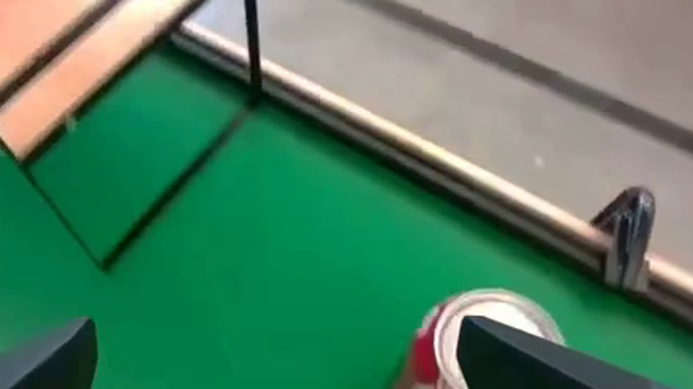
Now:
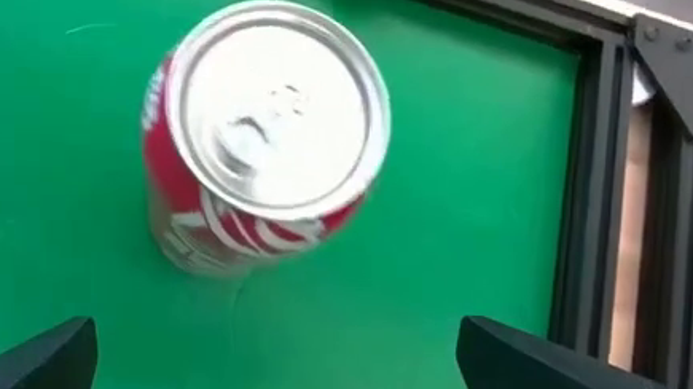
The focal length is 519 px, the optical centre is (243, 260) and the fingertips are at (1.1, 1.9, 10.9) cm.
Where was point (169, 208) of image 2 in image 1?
[414, 380]
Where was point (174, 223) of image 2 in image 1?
out of view
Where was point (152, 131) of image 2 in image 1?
[421, 336]
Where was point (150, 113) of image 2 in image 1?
[424, 327]
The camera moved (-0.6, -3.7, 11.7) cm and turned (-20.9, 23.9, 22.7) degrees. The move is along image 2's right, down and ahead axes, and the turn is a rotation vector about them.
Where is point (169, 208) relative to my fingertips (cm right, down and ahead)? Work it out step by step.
Match in image 1: (414, 380)
Lens distortion: small
Corrected for the turn = (414, 380) rotated by (20.9, -23.9, -22.7) degrees = (189, 160)
Shift in y = 160 - 208 = -48 px
Pixels from centre = 160 - 260 = -100 px
Depth = (focal length * move down - pixels from centre * move ahead) / shift = (519 * (-3.7) - (-100) * 11.7) / (-48) = (-1920.3 - (-1170)) / (-48) = -750.3 / (-48) = 15.6 cm
Right of the camera = (x - centre x) * depth / focal length = (169 - 243) * 15.6 / 519 = -2.2 cm
Down from the camera = (y - centre y) * depth / focal length = (208 - 260) * 15.6 / 519 = -1.6 cm
Offset = (right, down, depth) - fingertips = (-2.2, -1.6, 15.6) - (1.1, 1.9, 10.9) = (-3.3, -3.5, 4.7) cm
Between the fingers? no
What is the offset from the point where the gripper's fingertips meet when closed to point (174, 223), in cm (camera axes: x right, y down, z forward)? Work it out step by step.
Match in image 1: out of view, so can't triangulate
Depth by eye ≈ 15.7 cm
Right of the camera = (x - centre x) * depth / focal length = (174 - 243) * 15.7 / 519 = -2.1 cm
Down from the camera = (y - centre y) * depth / focal length = (223 - 260) * 15.7 / 519 = -1.1 cm
Offset = (right, down, depth) - fingertips = (-2.1, -1.1, 15.7) - (1.1, 1.9, 10.9) = (-3.2, -3.0, 4.8) cm
Between the fingers? no
